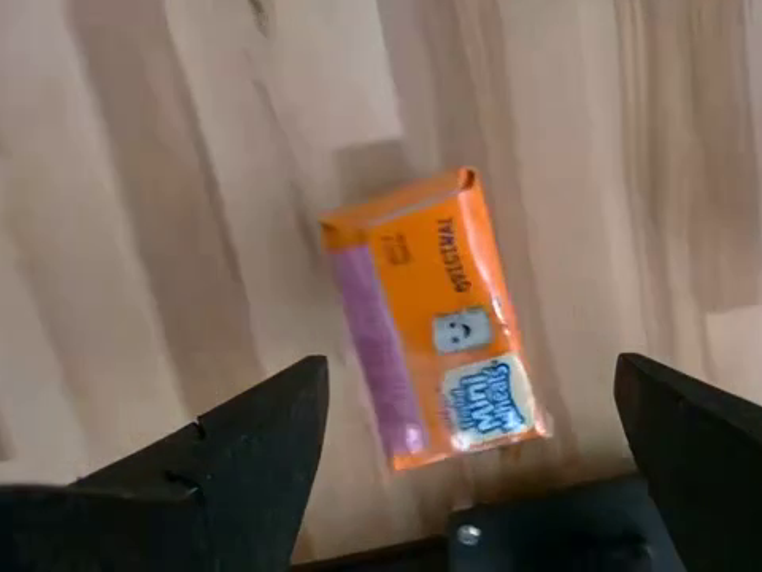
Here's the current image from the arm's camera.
Question: Please tell me the depth of the orange cereal box as seen from the camera. Roughly is fine.
Answer: 12 centimeters

Question: Test: the orange cereal box width greater than 2 centimeters?
Answer: yes

Question: Estimate the physical length of the orange cereal box from the picture. Roughly is fine.
Answer: 7 centimeters

